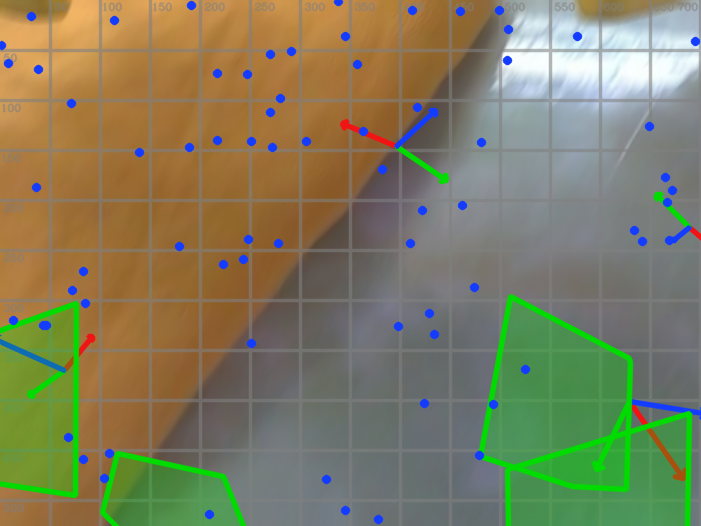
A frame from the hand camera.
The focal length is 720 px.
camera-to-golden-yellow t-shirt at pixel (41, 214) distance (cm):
14.2
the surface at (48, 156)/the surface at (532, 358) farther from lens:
surface at (48, 156)
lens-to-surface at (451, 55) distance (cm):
12.7
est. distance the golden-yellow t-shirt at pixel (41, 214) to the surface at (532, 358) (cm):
9.8
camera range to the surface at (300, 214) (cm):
13.1
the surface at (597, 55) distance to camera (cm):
11.8
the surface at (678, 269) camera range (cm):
10.6
